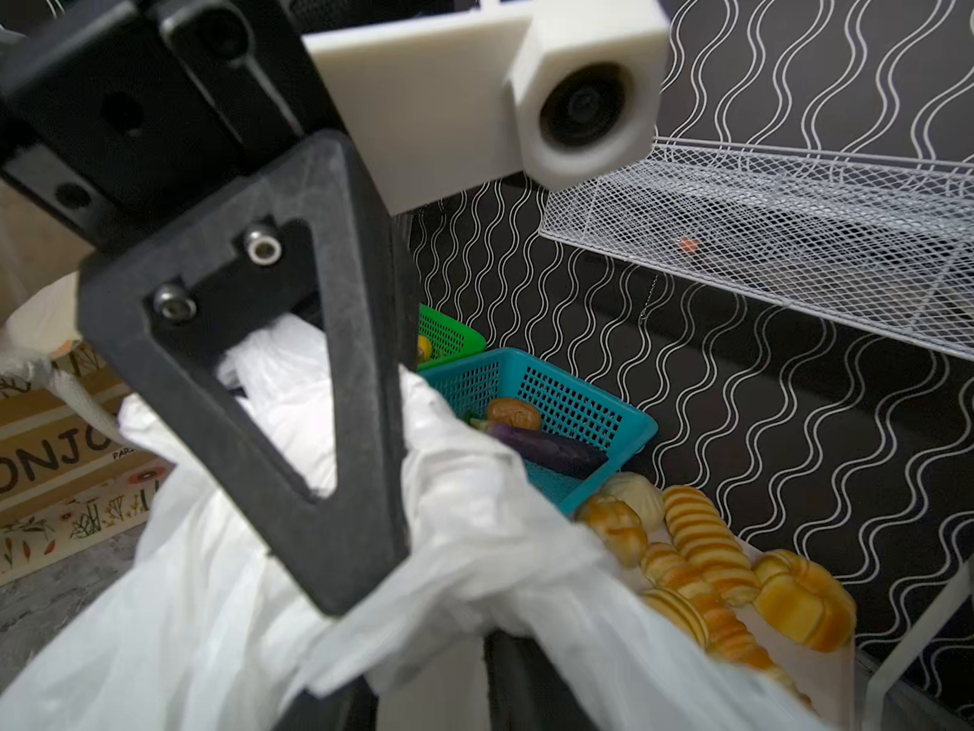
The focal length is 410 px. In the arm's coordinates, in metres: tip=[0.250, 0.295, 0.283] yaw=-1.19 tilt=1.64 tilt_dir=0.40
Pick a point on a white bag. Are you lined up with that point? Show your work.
White bag: at (481, 569)
Going straight down, the gripper lands at: (429, 588)
Error right in the image ≈ 0.003 m
Error up in the image ≈ -0.019 m (measured in the arm's xy plane; from this camera angle, the point appears above the landing spot)
Image right, in the arm's axes = (cos(yaw), sin(yaw)) = (cos(-1.19), sin(-1.19)) = (0.372, -0.928)
Image up, in the arm's axes = (-sin(yaw), cos(yaw)) = (0.928, 0.372)
Move = error right · image right + error up · image up = 0.003 · (0.372, -0.928) + (-0.019) · (0.928, 0.372) = (-0.017, -0.010) m
New position = tip + move = (0.250, 0.295) + (-0.017, -0.010) = (0.233, 0.285) m
Distance to move = √((-0.017)² + (-0.010)²) = 0.01972 m
Lined up (within 0.02 m)? 0.01972 < 0.02, so yes
